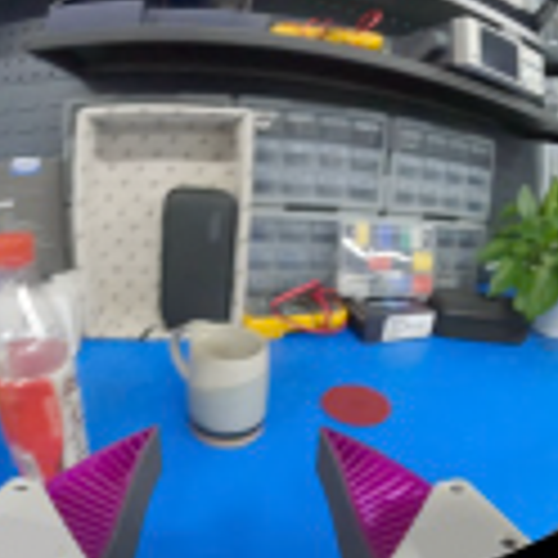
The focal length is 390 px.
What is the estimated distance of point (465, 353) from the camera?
62.1 cm

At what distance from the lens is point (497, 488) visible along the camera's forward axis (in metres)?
0.313

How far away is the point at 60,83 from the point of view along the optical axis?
64.0cm

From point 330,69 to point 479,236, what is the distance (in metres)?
0.474

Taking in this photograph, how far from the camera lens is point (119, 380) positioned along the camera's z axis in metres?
0.468

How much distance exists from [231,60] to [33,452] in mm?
611

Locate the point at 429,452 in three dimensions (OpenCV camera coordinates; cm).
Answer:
(17.0, 18.9, 38.0)

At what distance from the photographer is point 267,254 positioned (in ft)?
2.270

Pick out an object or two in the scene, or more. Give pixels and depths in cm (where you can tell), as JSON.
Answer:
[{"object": "white cup", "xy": [227, 380], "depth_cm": 35.2}, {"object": "blue table", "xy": [407, 452], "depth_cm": 38.2}, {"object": "clear plastic bottle", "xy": [33, 366]}, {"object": "red disc", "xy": [353, 411], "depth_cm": 45.2}]

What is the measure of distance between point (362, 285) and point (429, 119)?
47.2 cm

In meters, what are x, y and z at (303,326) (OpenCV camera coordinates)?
(0.041, 0.076, 0.632)

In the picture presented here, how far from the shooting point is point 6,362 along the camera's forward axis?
18.9 centimetres

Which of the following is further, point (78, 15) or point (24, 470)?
point (78, 15)

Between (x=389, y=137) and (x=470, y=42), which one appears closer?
(x=470, y=42)

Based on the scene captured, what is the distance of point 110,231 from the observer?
0.593m

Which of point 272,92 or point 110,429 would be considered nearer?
point 110,429

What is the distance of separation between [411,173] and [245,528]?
0.650m

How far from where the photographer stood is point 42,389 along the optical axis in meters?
0.203
